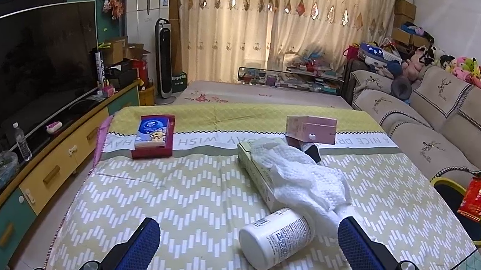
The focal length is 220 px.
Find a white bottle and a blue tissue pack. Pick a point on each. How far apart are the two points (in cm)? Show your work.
White bottle: at (275, 241), depth: about 17.7 cm
Blue tissue pack: at (154, 136), depth: about 32.1 cm
Offset in the image plane: about 19.9 cm
Depth offset = 32.1 - 17.7 = 14.4 cm
Distance = sqrt(offset in the image plane^2 + depth offset^2) = sqrt(19.9^2 + 14.4^2) = 24.6 cm
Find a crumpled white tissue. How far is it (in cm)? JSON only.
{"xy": [305, 175], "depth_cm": 21.2}
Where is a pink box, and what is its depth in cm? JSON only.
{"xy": [311, 129], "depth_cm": 29.3}
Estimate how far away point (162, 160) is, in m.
0.319
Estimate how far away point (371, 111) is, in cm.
162.0
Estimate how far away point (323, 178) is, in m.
0.227
